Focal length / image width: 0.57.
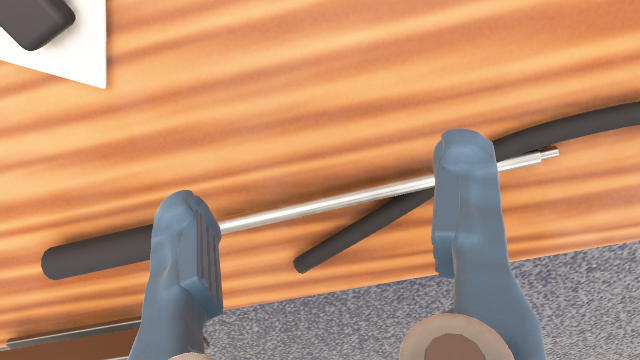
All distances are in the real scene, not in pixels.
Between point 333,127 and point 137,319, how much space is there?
0.719ft

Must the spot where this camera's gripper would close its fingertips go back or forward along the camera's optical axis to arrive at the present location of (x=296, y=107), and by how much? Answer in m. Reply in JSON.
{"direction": "forward", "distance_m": 0.070}

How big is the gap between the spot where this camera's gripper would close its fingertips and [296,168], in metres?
0.09

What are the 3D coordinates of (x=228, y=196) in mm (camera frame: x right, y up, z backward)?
(-56, -10, -227)

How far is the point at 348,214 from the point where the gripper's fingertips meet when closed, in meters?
0.12

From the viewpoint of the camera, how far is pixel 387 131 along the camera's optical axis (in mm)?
201

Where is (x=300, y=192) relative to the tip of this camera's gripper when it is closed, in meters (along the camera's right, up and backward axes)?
(-0.011, -0.005, -0.102)

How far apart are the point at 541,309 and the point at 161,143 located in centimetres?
169.5

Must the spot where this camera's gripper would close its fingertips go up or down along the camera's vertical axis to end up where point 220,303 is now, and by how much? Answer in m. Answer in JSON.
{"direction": "down", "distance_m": 0.031}

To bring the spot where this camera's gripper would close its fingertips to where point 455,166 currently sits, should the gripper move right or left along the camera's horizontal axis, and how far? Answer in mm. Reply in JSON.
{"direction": "right", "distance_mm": 36}

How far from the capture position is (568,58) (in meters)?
0.18

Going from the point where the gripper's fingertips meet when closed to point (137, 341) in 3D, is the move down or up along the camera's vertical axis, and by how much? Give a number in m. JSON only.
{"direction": "down", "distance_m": 0.033}

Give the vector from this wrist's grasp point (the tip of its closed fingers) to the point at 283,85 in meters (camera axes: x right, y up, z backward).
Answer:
(-0.018, 0.049, -0.063)

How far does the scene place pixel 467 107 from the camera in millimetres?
192

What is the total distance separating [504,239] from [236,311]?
1.56 metres

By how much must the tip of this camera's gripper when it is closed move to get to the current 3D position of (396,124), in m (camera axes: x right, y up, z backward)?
(0.041, 0.032, -0.075)

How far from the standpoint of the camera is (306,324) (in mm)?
1553

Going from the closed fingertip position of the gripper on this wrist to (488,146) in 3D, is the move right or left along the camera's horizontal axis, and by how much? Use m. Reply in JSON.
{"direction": "right", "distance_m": 0.046}

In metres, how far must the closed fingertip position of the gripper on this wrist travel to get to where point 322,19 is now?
0.09

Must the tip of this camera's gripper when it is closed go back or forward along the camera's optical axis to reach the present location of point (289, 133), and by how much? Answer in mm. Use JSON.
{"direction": "forward", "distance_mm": 78}
